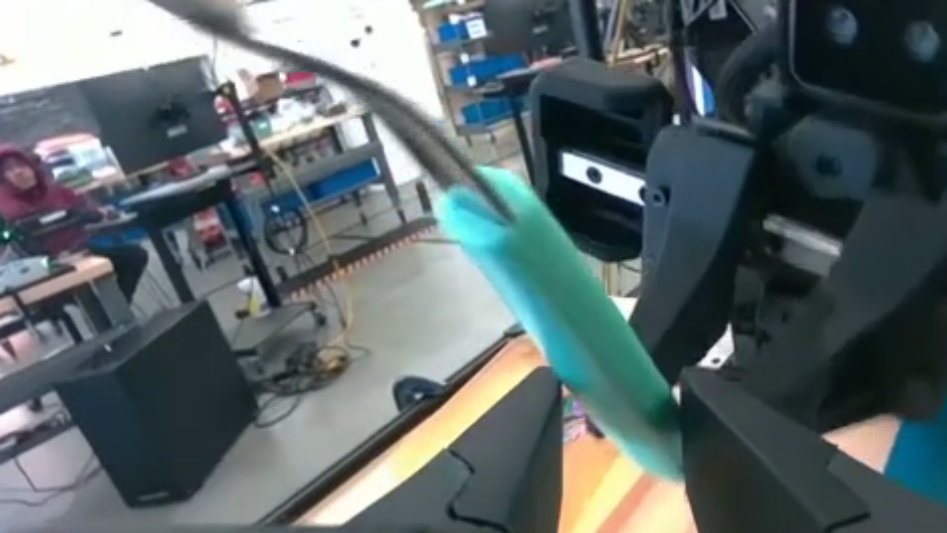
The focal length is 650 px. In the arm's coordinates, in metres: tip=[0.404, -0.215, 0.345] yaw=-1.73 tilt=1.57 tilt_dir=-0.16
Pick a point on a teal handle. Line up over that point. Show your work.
Teal handle: at (608, 395)
Where the gripper would land: (623, 394)
Offset right in the picture ≈ -0.002 m
Offset up in the picture ≈ -0.002 m
Picture right, in the arm's axes = (cos(yaw), sin(yaw)) = (cos(-1.73), sin(-1.73)) = (-0.159, -0.987)
Picture up, in the arm's axes = (-sin(yaw), cos(yaw)) = (0.987, -0.159)
Move = offset right × picture right + offset up × picture up = -0.002 × (-0.159, -0.987) + (-0.002) × (0.987, -0.159) = (-0.002, 0.002) m
Target = tip + move = (0.404, -0.215) + (-0.002, 0.002) = (0.402, -0.213) m
Length of the move = √((-0.002)² + 0.002²) = 0.003 m
Lined up before the move (within 0.02 m)? 0.003 < 0.02, so yes
